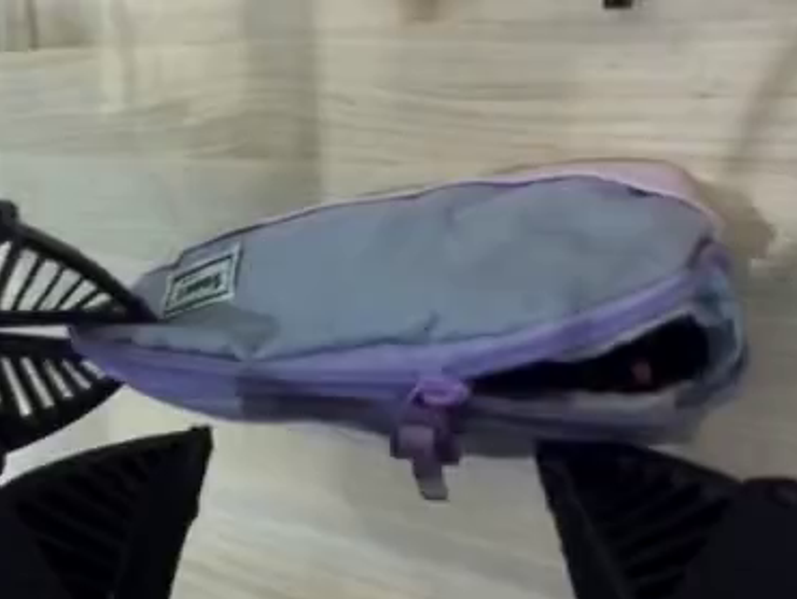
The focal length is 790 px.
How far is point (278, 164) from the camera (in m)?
0.311
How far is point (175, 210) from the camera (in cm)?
34.7
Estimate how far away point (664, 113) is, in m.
0.233
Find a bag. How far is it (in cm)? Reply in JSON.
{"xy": [477, 313], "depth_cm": 19.0}
